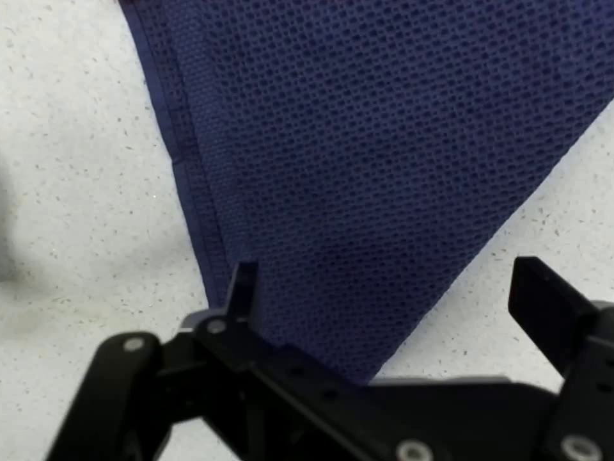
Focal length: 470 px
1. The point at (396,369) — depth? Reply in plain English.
The depth is 0.295m.
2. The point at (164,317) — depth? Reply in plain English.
The depth is 0.299m.
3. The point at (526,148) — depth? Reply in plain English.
The depth is 0.222m.
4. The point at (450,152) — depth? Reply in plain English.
The depth is 0.235m.
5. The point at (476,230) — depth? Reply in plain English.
The depth is 0.235m.
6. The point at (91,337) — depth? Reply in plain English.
The depth is 0.312m.
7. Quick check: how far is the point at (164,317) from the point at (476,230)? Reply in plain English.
It's about 0.196m.
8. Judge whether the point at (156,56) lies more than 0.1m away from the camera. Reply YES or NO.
YES
